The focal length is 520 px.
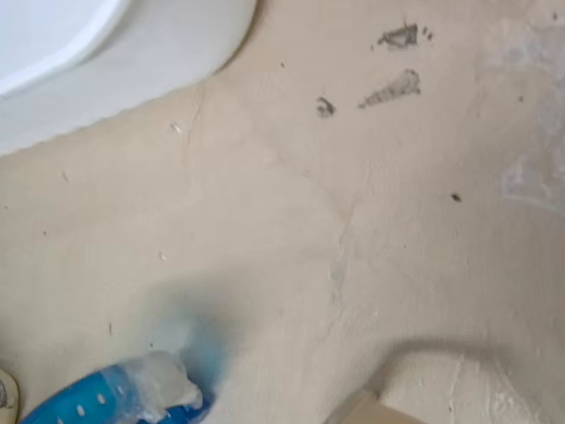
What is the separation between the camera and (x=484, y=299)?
0.159 m

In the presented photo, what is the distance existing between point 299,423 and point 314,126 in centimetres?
10.5

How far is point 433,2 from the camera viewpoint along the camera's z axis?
176mm

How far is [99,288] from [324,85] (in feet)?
0.485

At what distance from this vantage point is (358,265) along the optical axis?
188 millimetres

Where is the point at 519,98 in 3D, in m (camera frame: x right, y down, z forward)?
(0.077, -0.035, 0.155)

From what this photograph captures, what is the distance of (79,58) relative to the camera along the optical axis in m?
0.183

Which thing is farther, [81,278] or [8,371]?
[8,371]

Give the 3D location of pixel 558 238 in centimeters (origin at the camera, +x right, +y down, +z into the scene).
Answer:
(8.5, 0.8, 14.6)

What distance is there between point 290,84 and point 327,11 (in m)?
0.031

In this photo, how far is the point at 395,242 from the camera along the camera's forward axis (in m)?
0.180

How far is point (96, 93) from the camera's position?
0.222 m

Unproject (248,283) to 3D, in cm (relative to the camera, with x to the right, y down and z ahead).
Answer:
(-1.1, 2.7, 21.9)

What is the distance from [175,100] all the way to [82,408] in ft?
0.412

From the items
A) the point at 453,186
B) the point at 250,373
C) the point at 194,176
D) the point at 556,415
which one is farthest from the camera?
the point at 194,176

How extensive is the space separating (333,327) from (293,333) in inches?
0.71

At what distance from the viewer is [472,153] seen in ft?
0.539

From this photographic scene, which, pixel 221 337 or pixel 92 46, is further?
pixel 221 337

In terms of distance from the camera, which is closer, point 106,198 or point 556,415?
point 556,415

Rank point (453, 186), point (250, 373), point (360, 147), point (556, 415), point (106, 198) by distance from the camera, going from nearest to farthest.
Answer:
point (556, 415)
point (453, 186)
point (360, 147)
point (250, 373)
point (106, 198)

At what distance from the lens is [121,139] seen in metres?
0.274

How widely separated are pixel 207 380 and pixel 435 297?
0.350 ft

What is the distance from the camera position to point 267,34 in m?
0.221
